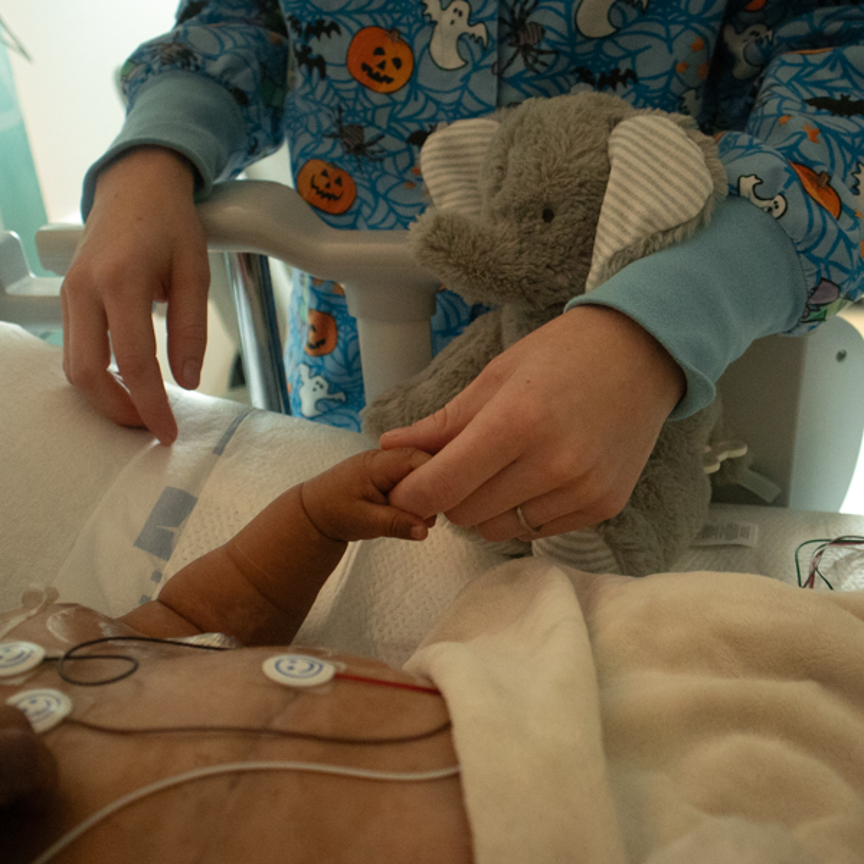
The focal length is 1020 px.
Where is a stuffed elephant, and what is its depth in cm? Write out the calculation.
Location: (558, 252)
Edges: (532, 101), (622, 572)
Span in pixels = √((622 - 532)² + (572 - 101)²) = 480 px
Actual span ≈ 23.0 cm
Distance = focal length × actual span / span in pixels = 1020 × 23.0 / 480 = 48.9 cm
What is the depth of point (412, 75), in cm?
63.9
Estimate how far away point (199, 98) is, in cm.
62.7
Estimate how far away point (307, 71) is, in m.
0.654
